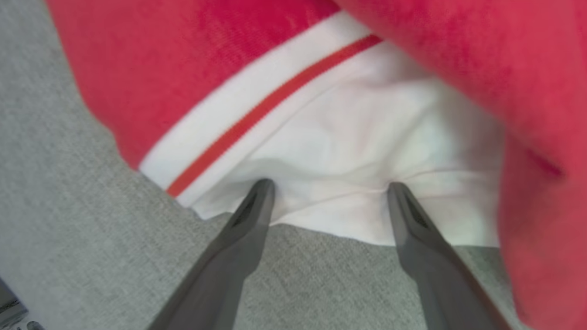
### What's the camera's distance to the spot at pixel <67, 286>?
roughly 0.124 m

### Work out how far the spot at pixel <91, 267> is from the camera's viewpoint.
roughly 0.120 m

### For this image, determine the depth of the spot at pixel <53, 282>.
roughly 0.124 m

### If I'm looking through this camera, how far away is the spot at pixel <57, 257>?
roughly 0.122 m

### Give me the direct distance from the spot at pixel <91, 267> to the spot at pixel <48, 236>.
roughly 0.021 m

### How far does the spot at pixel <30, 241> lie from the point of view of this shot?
roughly 0.122 m

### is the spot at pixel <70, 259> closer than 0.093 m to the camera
no

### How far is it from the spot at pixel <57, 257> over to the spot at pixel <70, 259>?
roughly 0.006 m

